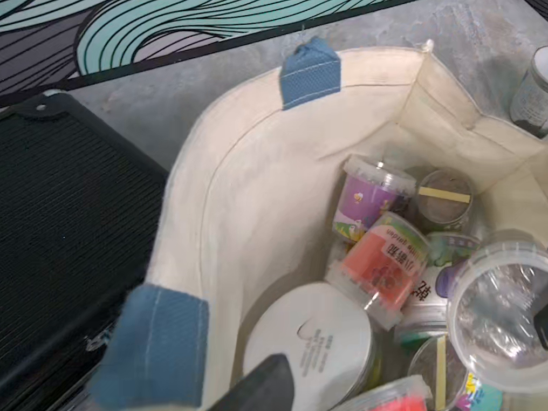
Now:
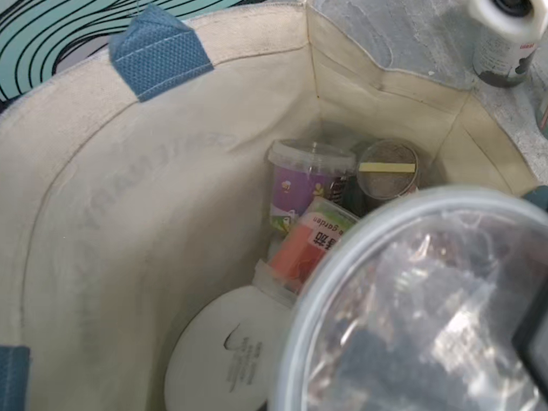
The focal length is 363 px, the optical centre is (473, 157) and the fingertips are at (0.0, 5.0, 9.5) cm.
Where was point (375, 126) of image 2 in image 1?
[440, 157]
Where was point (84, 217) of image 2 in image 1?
[224, 199]
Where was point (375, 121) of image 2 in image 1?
[444, 153]
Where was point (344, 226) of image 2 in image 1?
[413, 243]
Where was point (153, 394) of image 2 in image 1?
[234, 367]
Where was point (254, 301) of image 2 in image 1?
[328, 296]
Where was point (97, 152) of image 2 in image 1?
[245, 147]
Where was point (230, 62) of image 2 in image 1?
[352, 87]
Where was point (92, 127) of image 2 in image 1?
[248, 126]
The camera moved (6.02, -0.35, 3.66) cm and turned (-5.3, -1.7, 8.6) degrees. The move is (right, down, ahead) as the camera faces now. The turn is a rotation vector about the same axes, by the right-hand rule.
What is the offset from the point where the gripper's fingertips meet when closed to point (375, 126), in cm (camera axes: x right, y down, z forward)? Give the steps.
Same point in image 1: (440, 157)
Lens distortion: small
Without the rotation = (440, 157) rotated by (5.3, 1.7, -8.6) degrees = (449, 128)
Disparity in x = 449 - 375 = 74 px
Pixels from centre = 449 - 473 = -24 px
Depth = (focal length * move right - pixels from centre * move ahead) / disparity = (363 * 6.02 - (-24) * 3.66) / 74 = (2185.26 - (-87.84)) / 74 = 2273.1 / 74 = 30.7 cm
Right of the camera = (x - centre x) * depth / focal length = (375 - 473) * 30.7 / 363 = -8.3 cm
Down from the camera = (y - centre y) * depth / focal length = (126 - 157) * 30.7 / 363 = -2.6 cm
Offset = (right, down, depth) - fingertips = (-8.3, -2.6, 30.7) - (0.0, 5.0, 9.5) = (-8.3, -7.6, 21.2) cm
Between the fingers? no
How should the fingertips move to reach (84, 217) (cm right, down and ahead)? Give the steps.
Same point in image 1: (224, 199)
Lens distortion: small
Without the rotation = (224, 199) rotated by (5.3, 1.7, -8.6) degrees = (248, 200)
Disparity in x = 248 - 84 = 164 px
Pixels from centre = 248 - 473 = -225 px
Depth = (focal length * move right - pixels from centre * move ahead) / disparity = (363 * 6.02 - (-225) * 3.66) / 164 = (2185.26 - (-823.5)) / 164 = 3008.76 / 164 = 18.3 cm
Right of the camera: about -19.7 cm
Down from the camera: about 2.8 cm
Offset = (right, down, depth) - fingertips = (-19.7, 2.8, 18.3) - (0.0, 5.0, 9.5) = (-19.7, -2.2, 8.8) cm
Between the fingers? no
